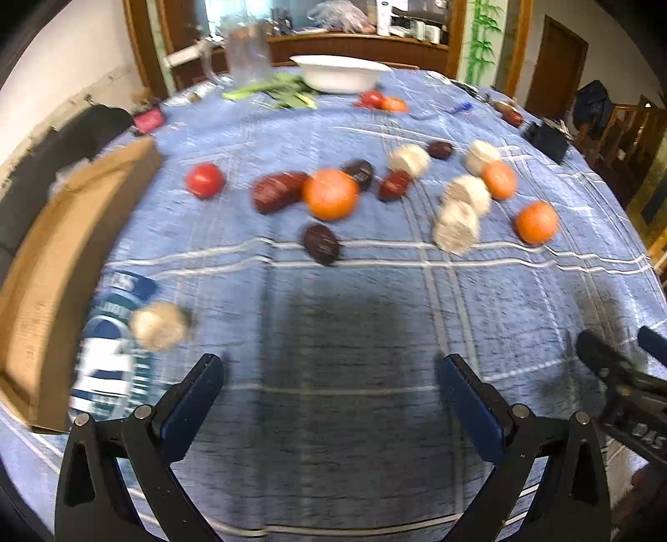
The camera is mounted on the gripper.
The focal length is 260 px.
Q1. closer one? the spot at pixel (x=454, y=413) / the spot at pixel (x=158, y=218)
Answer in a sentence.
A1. The spot at pixel (x=454, y=413) is the nearer one.

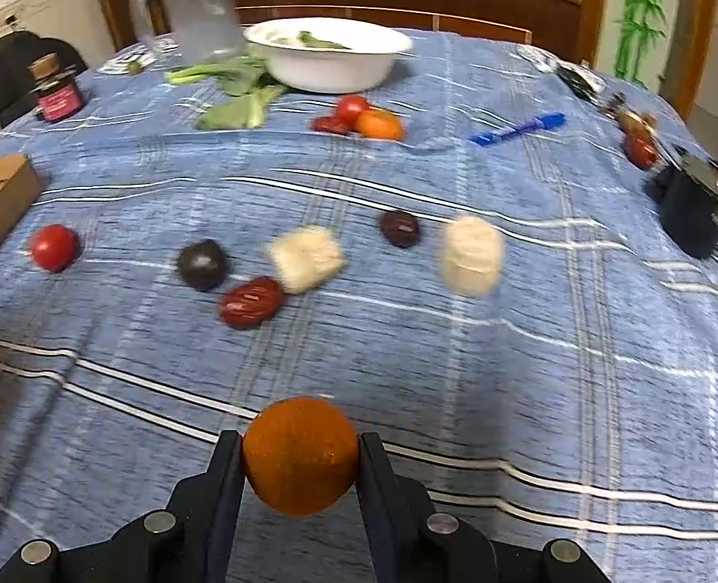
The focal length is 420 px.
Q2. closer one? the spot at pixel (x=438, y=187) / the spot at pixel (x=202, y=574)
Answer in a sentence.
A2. The spot at pixel (x=202, y=574) is the nearer one.

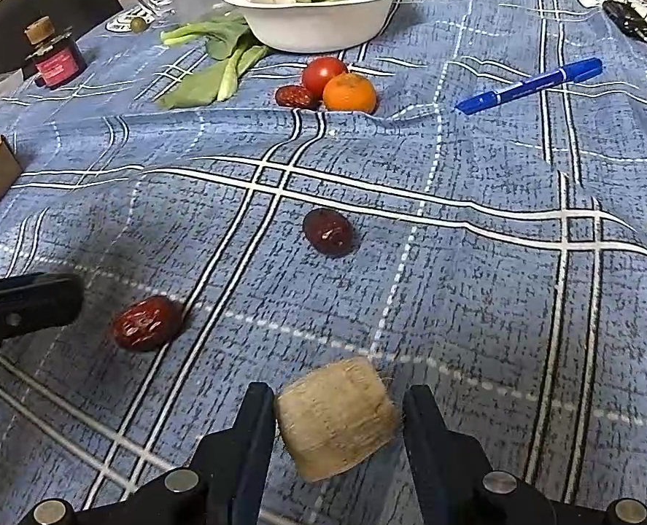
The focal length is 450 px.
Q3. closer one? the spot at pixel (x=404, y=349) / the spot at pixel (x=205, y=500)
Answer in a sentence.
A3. The spot at pixel (x=205, y=500) is the nearer one.

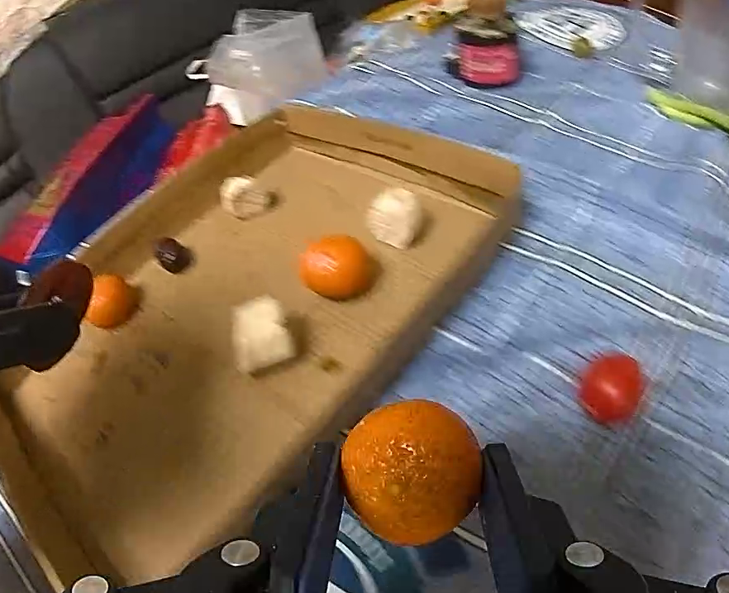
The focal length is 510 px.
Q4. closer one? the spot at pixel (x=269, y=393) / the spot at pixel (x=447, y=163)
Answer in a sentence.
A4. The spot at pixel (x=269, y=393) is the nearer one.

